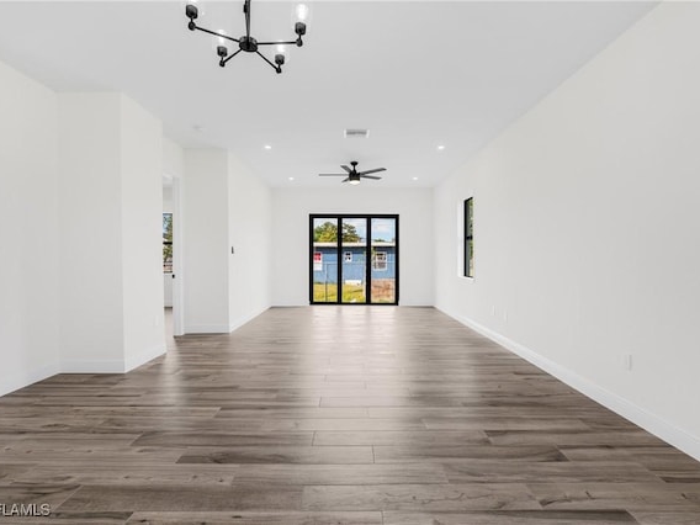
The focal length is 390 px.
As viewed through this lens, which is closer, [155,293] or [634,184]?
[634,184]

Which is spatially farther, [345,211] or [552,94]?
[345,211]

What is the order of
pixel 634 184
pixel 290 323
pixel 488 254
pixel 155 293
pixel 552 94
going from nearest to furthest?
pixel 634 184 < pixel 552 94 < pixel 155 293 < pixel 488 254 < pixel 290 323

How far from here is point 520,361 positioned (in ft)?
13.9

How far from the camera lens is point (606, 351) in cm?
294

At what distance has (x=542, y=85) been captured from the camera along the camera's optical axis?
3.65 metres

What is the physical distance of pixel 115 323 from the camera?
3984mm

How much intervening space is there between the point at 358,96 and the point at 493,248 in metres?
2.78

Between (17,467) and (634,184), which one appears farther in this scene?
(634,184)

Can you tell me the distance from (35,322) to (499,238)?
16.8ft

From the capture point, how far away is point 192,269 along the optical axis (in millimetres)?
6001

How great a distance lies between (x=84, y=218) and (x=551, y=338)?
185 inches

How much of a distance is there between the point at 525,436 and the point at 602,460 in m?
0.42

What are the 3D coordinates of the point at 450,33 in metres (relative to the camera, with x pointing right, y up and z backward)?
(0.73, 1.65, -2.83)

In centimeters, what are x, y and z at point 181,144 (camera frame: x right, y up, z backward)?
(-243, 171, -579)

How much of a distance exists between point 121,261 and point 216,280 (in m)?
2.08

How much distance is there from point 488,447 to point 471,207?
17.1 feet

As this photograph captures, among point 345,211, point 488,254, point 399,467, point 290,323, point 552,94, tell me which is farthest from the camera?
point 345,211

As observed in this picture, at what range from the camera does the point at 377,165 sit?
708cm

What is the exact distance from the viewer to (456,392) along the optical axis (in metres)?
3.28

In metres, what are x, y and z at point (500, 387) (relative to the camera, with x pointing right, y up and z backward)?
(1.32, -1.09, -3.40)

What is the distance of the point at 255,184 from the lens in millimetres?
7844

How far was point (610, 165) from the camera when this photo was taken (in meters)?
2.90
